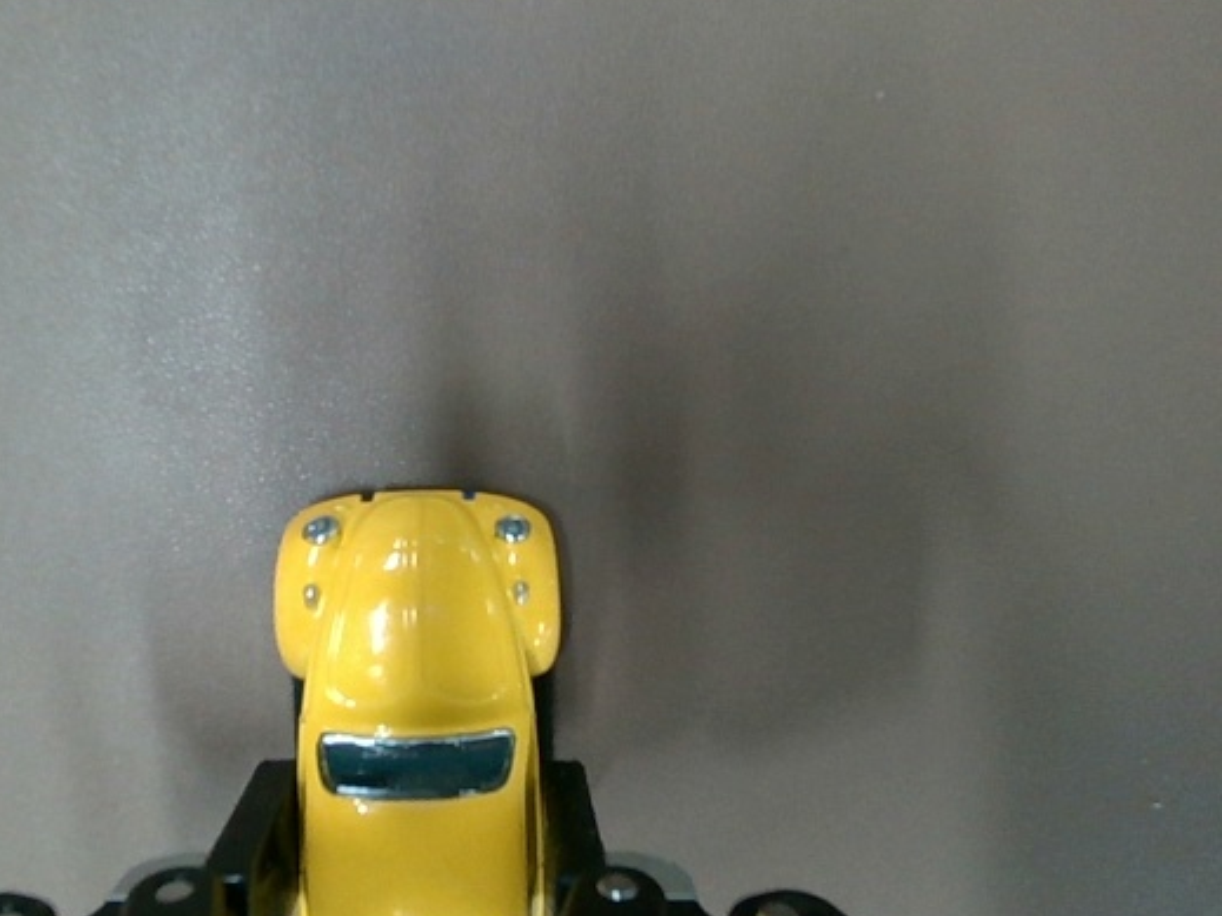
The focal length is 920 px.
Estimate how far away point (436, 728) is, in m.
0.138
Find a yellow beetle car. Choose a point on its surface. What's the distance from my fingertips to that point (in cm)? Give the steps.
Where the fingertips would meet: at (418, 809), depth ≈ 16.4 cm
Yellow beetle car: at (417, 608), depth ≈ 13.9 cm
Ahead = object depth - fingertip depth = 13.9 - 16.4 = -2.5 cm
Right of the fingertips ≈ 0.2 cm
Down from the fingertips ≈ -4.0 cm
Straight-line distance = √(ahead² + right² + down²) = √((-2.5)² + 0.2² + (-4.0)²) = 4.7 cm
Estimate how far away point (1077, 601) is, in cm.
16.8
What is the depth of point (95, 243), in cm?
15.6
